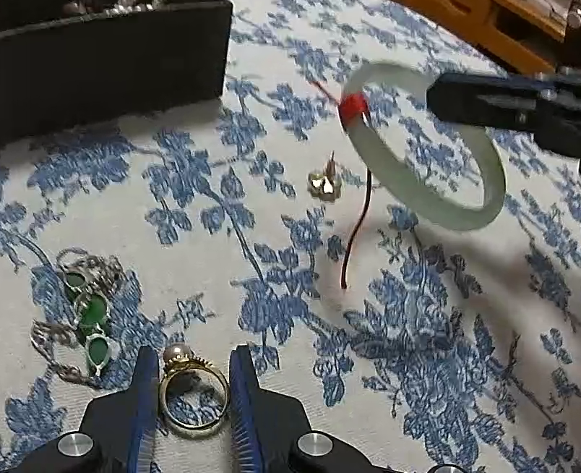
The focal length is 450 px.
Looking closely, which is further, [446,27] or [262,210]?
[446,27]

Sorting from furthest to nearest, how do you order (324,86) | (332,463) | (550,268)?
1. (324,86)
2. (550,268)
3. (332,463)

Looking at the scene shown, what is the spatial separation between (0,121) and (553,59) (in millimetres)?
1415

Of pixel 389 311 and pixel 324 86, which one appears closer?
pixel 389 311

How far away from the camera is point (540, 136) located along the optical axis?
13.8 cm

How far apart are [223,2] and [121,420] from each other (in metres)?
0.187

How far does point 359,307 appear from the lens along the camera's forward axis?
0.533ft

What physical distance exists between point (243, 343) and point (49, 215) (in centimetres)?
9.2

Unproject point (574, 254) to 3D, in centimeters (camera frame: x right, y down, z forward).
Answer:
(16.9, 0.9, 22.2)

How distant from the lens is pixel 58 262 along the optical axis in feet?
0.471

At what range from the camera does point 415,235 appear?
196 millimetres

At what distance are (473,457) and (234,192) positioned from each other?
141mm

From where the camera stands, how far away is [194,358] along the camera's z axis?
0.130m

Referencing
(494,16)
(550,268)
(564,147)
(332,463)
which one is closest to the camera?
(332,463)

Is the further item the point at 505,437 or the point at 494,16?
the point at 494,16

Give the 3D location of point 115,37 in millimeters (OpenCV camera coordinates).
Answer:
(-74, -90, 172)

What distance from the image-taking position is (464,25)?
4.041ft

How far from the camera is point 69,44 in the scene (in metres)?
0.162

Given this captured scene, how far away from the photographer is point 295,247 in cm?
17.4

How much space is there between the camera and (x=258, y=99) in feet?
0.797

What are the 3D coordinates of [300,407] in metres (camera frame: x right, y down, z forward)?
(0.003, 0.038, 0.095)

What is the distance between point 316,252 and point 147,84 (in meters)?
0.116

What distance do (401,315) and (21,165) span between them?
17.3 centimetres
